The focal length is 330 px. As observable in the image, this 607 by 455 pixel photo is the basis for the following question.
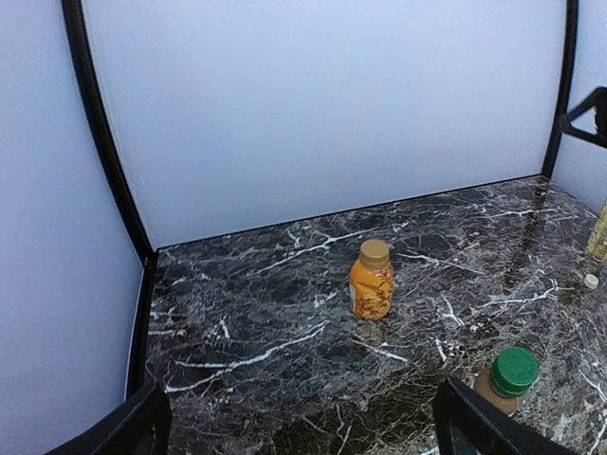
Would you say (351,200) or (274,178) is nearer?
(274,178)

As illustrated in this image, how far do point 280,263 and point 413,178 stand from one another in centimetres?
40.0

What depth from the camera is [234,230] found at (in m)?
0.716

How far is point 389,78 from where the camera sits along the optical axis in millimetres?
603

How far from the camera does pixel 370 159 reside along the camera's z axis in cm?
69.6

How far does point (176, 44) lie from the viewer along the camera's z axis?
1.578 ft

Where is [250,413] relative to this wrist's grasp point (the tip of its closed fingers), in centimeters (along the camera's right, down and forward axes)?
(-5.8, 17.6, 26.6)

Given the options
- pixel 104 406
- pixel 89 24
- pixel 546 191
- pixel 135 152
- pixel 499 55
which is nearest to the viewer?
pixel 104 406

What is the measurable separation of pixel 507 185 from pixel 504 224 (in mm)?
216

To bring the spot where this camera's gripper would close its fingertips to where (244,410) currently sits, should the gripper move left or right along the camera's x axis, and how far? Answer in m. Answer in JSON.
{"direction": "left", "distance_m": 0.067}

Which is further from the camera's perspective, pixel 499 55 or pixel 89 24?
pixel 499 55

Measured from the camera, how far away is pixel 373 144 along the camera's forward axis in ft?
2.223

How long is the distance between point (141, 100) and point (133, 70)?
5.8 centimetres

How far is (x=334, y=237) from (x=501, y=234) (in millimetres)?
363

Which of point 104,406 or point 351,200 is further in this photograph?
point 351,200

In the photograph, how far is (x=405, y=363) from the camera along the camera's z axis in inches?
15.67

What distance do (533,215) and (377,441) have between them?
0.646m

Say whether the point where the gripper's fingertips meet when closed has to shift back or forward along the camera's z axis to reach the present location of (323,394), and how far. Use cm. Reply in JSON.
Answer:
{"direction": "forward", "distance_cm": 28.3}

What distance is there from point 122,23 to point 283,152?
401mm

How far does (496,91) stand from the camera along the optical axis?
26.26 inches

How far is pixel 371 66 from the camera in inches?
22.93

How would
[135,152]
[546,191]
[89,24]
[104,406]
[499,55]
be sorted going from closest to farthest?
[104,406], [89,24], [135,152], [499,55], [546,191]

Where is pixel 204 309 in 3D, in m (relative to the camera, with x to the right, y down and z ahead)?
(-0.150, 0.133, 0.511)

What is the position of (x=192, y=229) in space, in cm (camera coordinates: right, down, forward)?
(-22.5, 0.3, 68.7)

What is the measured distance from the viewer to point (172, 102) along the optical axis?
537 mm

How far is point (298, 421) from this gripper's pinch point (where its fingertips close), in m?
0.311

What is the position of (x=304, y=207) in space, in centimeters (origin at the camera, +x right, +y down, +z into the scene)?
(2.1, -4.8, 72.4)
